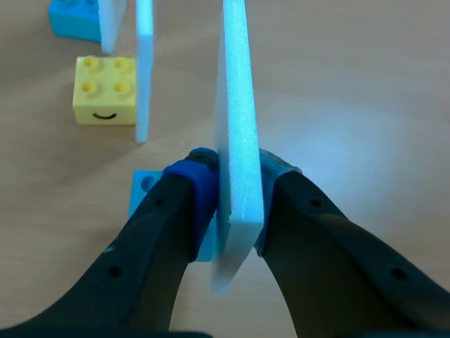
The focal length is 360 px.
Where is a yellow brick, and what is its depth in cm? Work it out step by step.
Pixel: (103, 90)
Opposite edges: (103, 56), (103, 125)
Apparent size = 125 - 56 = 69 px
True size: about 3.5 cm
Depth = focal length * true size / apparent size = 360 * 3.5 / 69 = 18.3 cm
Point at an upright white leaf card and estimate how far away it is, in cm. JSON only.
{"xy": [237, 105], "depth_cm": 9.5}
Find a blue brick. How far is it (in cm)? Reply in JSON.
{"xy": [73, 9], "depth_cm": 20.3}
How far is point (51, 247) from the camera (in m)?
0.161
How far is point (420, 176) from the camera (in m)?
0.217
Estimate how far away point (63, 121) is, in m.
0.191
